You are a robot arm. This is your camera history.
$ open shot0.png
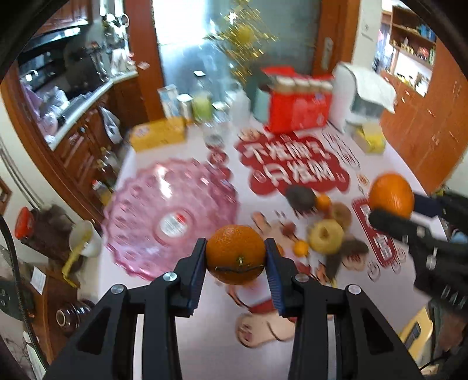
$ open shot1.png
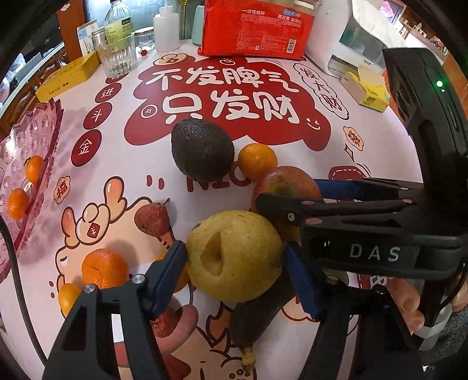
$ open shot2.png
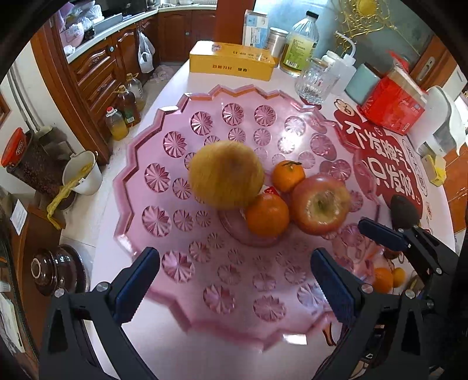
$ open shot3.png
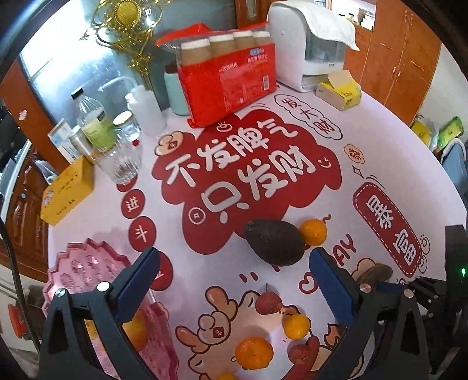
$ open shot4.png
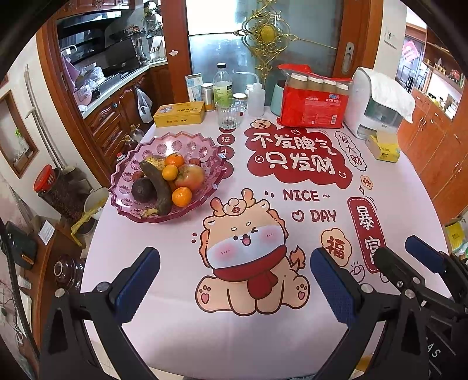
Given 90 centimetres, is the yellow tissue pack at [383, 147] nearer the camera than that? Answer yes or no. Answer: yes
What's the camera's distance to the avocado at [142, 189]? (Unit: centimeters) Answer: 34
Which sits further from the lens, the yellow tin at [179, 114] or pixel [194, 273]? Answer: yellow tin at [179, 114]
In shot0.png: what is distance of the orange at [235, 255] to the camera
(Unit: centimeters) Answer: 10
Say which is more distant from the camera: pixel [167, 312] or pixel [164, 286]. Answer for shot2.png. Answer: pixel [167, 312]
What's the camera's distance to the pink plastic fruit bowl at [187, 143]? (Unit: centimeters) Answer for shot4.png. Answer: 45
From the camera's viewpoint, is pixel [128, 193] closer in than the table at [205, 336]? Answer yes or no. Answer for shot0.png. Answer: no
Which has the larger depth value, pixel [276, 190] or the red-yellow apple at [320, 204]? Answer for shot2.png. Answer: pixel [276, 190]
